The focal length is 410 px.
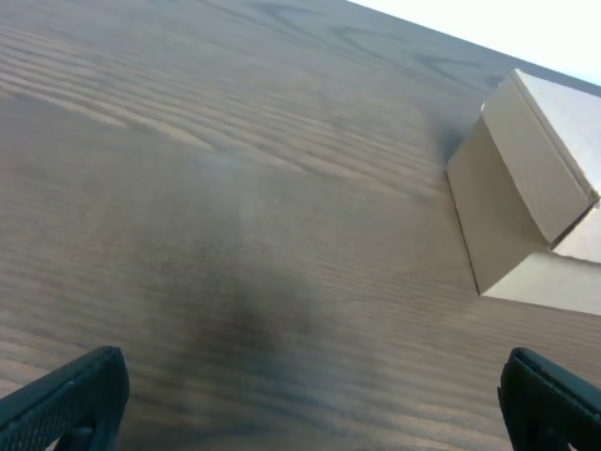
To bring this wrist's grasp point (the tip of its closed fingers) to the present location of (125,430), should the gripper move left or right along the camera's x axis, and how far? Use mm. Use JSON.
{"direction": "left", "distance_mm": 79}

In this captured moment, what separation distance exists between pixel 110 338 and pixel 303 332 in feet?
0.326

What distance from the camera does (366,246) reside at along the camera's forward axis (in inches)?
11.08

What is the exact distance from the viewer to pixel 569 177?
0.728 ft

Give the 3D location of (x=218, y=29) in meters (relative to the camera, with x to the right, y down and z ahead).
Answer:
(-0.082, -0.196, 0.408)

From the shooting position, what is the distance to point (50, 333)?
0.647ft

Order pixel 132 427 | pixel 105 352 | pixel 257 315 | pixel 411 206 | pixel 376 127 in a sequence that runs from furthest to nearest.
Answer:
1. pixel 376 127
2. pixel 411 206
3. pixel 257 315
4. pixel 132 427
5. pixel 105 352

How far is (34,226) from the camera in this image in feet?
0.752

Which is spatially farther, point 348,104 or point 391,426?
point 348,104

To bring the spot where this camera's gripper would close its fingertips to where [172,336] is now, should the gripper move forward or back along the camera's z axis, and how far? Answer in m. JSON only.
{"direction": "forward", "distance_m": 0.115}

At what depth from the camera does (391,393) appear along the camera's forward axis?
0.724 ft

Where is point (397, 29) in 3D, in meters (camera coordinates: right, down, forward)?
(0.127, -0.256, 0.525)

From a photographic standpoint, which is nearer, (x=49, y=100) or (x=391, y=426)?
(x=391, y=426)

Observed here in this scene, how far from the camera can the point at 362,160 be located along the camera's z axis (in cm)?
33.7

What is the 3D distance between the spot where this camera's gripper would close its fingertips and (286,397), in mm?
123

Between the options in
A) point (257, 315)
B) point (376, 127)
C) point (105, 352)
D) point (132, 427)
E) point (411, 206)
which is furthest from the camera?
point (376, 127)

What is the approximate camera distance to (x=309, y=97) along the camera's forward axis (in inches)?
14.81

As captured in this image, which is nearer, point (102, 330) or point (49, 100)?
point (102, 330)

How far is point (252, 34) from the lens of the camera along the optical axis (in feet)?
1.372

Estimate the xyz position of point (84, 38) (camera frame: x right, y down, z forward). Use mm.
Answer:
(-181, -157, 343)

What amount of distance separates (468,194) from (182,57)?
0.898 feet

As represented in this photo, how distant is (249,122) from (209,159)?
58 millimetres

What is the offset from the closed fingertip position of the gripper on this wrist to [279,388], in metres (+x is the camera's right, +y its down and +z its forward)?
(-0.012, 0.050, 0.112)

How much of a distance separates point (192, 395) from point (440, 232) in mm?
209

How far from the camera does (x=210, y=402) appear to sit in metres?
0.196

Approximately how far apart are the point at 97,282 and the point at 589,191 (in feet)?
0.866

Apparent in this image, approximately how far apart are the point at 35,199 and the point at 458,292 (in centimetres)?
27.3
